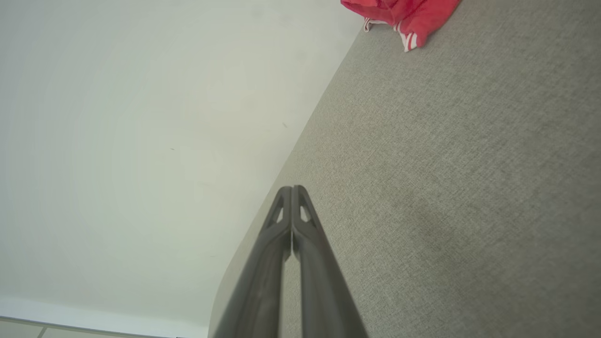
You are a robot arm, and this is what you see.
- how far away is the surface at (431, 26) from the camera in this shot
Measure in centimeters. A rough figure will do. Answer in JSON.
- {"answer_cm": 20}
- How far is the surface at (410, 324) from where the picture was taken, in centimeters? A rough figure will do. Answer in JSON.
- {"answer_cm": 15}
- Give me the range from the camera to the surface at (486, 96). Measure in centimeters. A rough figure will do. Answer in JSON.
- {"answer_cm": 16}
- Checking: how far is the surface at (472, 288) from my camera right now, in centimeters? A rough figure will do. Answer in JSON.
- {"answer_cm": 13}
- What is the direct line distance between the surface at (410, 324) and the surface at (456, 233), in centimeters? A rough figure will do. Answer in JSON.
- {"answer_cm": 7}
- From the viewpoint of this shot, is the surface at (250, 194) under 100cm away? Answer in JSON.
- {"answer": true}
